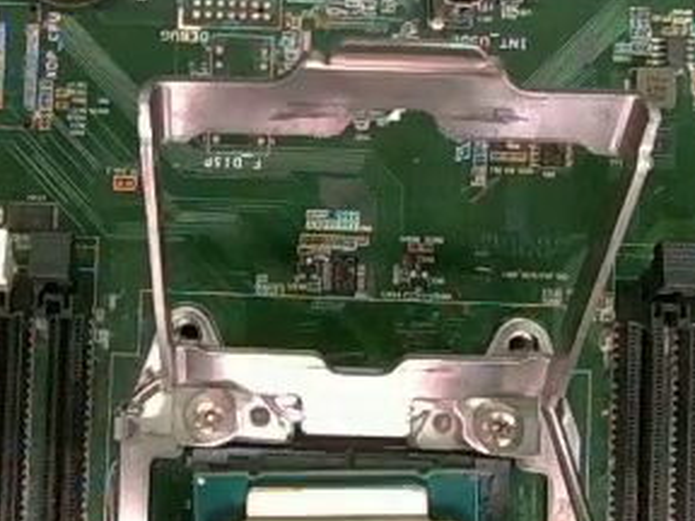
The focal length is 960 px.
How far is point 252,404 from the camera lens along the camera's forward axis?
0.509ft

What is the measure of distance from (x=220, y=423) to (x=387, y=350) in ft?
0.099

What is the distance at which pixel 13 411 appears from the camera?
0.156 metres

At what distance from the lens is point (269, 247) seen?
0.160 metres

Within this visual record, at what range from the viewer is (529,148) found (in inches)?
6.41

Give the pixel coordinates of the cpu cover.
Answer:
(394,104)

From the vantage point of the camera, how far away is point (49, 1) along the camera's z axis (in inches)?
6.11

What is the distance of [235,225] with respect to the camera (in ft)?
0.525

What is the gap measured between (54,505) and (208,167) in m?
0.061

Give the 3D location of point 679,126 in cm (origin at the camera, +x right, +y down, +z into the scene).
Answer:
(5.6, -2.3, 16.6)

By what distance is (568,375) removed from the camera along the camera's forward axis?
0.162m

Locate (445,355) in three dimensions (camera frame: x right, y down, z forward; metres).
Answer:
(0.015, 0.015, 0.153)

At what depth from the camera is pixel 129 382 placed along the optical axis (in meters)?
0.159

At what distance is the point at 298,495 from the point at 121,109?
6.9 centimetres

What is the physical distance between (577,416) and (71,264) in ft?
0.283
